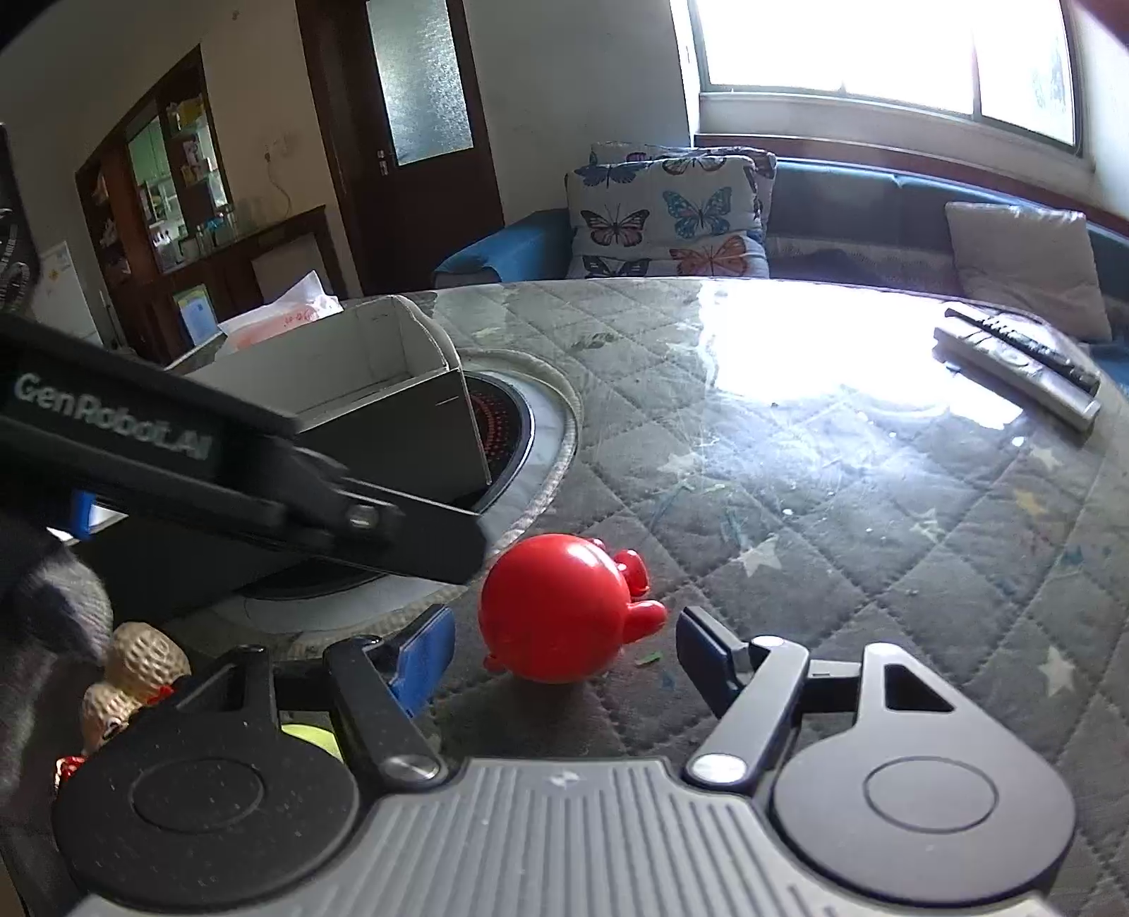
After turning the picture upside down, would the remote control located at (958, 336) end up nearer the top edge than the red ball-like toy located at (558, 609)?
Answer:
no
Bucketing x into two bins where bin 0 is the left half, which does the remote control located at (958, 336) fall in, column 0 or column 1?
Answer:
column 1
If a reach ended at the remote control located at (958, 336) instead of the red ball-like toy located at (558, 609), which way must the arm go to fix it, right or left?
Answer:
left
If this photo were converted to a disparity image with closer points shown lighter, which would be lighter, the red ball-like toy located at (558, 609) or the remote control located at (958, 336)?
Answer:
the red ball-like toy
Ranking the objects by how close they appear to the image's bottom edge, closest first, does the remote control located at (958, 336) rank above the red ball-like toy located at (558, 609)?
Answer:
no
